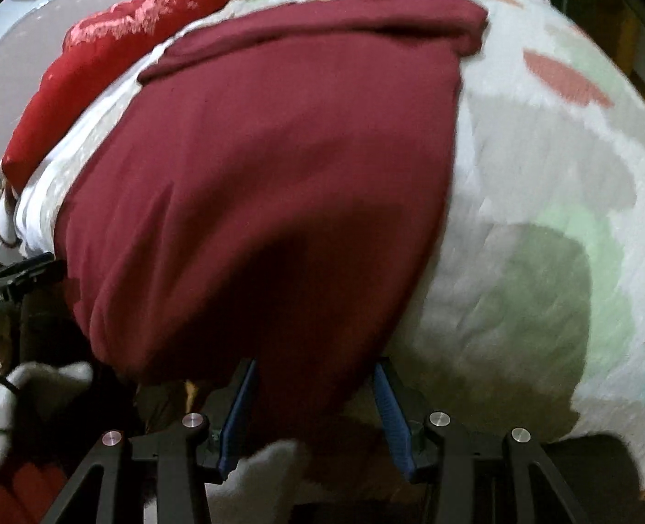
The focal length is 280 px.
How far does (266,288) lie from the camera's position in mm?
119

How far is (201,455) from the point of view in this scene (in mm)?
57

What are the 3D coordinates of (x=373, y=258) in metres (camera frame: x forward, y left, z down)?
(0.111, -0.020, -0.002)

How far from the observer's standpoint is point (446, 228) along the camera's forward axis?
109 millimetres

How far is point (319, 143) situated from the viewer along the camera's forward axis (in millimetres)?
129

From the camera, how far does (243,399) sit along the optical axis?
8.2cm

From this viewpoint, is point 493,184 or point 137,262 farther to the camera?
point 137,262

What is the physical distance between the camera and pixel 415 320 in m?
0.106

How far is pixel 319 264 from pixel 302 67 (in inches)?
6.19

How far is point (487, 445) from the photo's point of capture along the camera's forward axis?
5.8 cm

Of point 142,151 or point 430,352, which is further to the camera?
point 142,151

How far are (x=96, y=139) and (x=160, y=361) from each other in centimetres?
34.7

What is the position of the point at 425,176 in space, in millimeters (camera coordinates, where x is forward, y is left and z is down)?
(116, -45, -38)

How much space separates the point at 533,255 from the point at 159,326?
175 mm

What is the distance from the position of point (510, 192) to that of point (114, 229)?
0.237 m

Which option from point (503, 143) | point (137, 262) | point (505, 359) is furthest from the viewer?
point (137, 262)

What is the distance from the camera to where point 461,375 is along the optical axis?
99 millimetres

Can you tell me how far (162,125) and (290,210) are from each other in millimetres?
163

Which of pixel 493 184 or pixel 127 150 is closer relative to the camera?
pixel 493 184

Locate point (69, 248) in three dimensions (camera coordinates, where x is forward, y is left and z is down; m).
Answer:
(0.177, 0.221, -0.020)

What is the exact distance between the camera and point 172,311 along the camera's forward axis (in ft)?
0.401

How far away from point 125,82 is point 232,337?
0.627 metres

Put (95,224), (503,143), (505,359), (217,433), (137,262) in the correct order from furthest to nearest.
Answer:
(95,224) > (137,262) > (503,143) > (505,359) > (217,433)
